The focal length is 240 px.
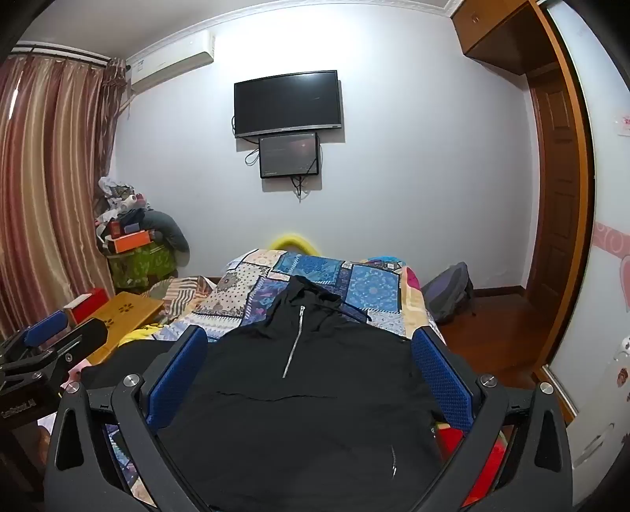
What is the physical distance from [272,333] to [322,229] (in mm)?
1195

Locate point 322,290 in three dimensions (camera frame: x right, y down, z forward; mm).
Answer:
(43, 93, 754)

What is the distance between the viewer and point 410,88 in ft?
4.11

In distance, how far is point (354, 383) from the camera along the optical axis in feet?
1.22

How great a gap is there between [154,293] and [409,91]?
205.0 cm

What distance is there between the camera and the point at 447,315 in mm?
1360

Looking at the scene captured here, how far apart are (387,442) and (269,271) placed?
74.7 centimetres

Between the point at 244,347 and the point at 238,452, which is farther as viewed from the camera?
the point at 244,347

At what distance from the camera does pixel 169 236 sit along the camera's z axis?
5.323 ft

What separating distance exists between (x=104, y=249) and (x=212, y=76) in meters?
1.53

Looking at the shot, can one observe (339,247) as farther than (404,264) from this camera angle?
Yes

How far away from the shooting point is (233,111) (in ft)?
4.71

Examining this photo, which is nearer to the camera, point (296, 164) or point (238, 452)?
point (238, 452)

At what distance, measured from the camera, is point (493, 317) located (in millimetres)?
1376

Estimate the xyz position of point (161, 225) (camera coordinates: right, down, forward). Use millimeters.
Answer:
(-1070, -256, 1529)

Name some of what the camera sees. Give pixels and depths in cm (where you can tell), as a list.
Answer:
- patchwork quilt (315, 276)
- grey backpack (449, 291): 137.9 cm
- black hooded jacket (300, 401): 34.2 cm

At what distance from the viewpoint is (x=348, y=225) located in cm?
163.8

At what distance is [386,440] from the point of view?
0.769 ft
